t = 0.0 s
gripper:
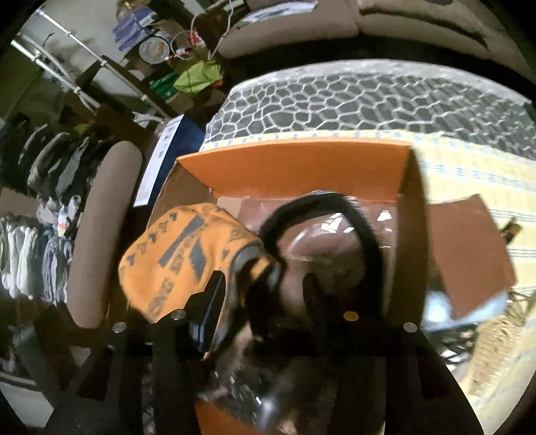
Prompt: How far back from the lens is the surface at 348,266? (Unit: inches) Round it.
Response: about 7 inches

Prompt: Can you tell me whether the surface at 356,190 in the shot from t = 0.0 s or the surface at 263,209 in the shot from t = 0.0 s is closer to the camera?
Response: the surface at 356,190 in the shot from t = 0.0 s

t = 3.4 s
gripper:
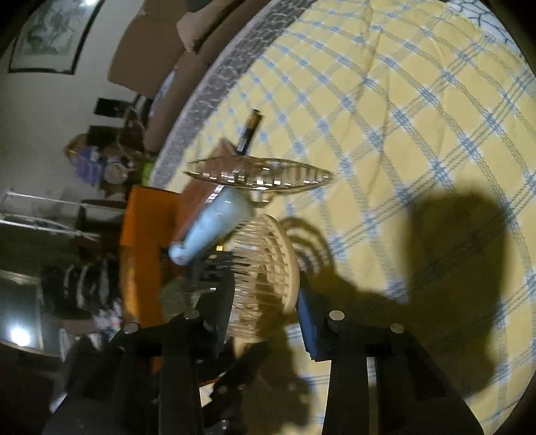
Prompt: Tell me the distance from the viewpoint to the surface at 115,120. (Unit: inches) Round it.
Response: about 52 inches

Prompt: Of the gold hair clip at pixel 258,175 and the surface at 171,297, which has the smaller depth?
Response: the gold hair clip at pixel 258,175

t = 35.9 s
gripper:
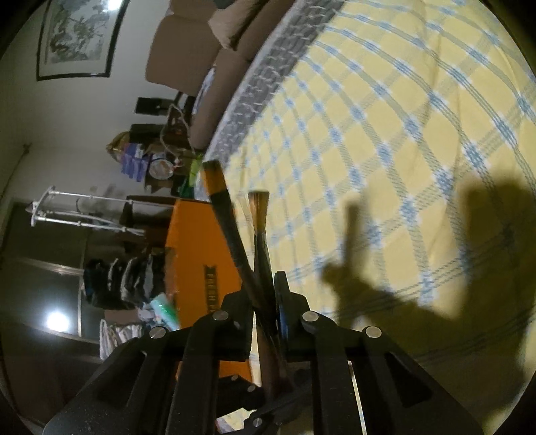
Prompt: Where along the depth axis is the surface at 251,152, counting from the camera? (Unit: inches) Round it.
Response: about 12 inches

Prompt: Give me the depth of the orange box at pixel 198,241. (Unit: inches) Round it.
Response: about 11 inches

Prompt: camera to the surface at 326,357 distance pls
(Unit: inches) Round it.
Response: about 2 inches

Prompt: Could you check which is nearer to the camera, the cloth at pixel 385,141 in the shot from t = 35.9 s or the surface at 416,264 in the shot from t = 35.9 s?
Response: the surface at 416,264 in the shot from t = 35.9 s

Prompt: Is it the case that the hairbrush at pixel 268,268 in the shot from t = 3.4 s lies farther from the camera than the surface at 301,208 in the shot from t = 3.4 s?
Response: no

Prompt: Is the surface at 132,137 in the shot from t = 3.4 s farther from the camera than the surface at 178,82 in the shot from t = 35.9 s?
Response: no

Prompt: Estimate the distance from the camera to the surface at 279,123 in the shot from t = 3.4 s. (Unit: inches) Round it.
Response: about 7 inches

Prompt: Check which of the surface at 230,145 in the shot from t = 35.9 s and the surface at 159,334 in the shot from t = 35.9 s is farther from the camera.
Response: the surface at 230,145 in the shot from t = 35.9 s

